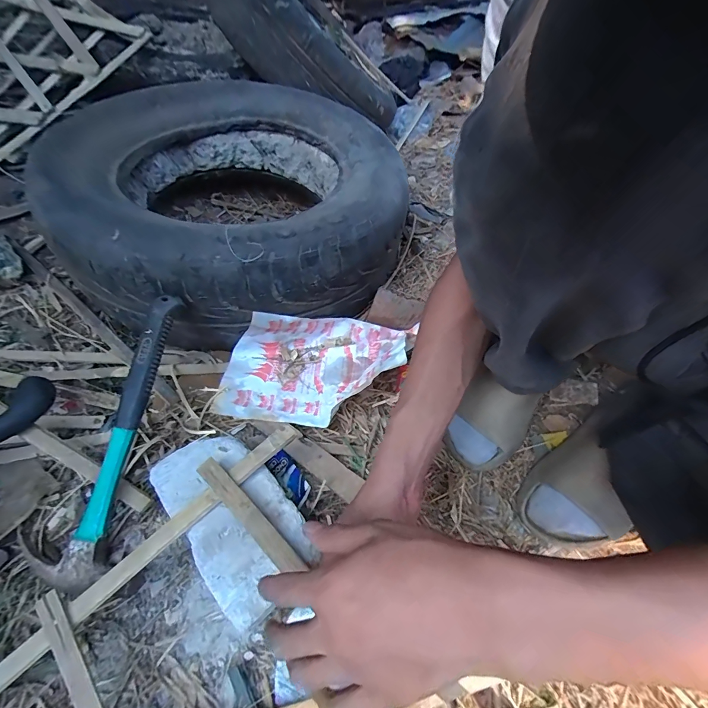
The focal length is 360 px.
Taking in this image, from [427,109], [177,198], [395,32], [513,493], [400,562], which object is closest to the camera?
[400,562]

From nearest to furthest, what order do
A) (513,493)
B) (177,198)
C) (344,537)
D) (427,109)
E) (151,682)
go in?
1. (344,537)
2. (151,682)
3. (513,493)
4. (177,198)
5. (427,109)

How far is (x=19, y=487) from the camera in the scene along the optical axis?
42.8 centimetres

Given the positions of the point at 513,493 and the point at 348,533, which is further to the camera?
the point at 513,493

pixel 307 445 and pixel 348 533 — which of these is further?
pixel 307 445

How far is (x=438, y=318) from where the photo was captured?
1.190ft

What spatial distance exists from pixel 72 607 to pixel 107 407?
10.06 inches

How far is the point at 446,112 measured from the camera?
4.227 feet

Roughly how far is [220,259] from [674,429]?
53.9 centimetres

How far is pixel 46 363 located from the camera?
1.773 feet

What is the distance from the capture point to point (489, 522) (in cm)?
44.7

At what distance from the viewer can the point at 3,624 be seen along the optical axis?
1.102 ft

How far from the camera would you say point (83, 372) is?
20.49 inches

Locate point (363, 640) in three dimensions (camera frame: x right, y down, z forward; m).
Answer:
(0.005, 0.153, 0.191)

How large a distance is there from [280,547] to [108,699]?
0.643ft

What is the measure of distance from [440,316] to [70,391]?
511mm

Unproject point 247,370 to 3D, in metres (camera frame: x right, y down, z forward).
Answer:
(-0.160, 0.025, 0.540)

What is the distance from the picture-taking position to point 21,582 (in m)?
0.367

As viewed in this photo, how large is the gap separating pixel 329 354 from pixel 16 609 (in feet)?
1.471

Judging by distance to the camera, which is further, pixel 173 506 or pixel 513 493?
pixel 513 493

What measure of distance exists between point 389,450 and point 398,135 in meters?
1.155

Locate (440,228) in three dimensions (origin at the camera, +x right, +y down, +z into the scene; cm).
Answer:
(20.0, -29.0, 82.7)

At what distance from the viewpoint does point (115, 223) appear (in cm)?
45.6
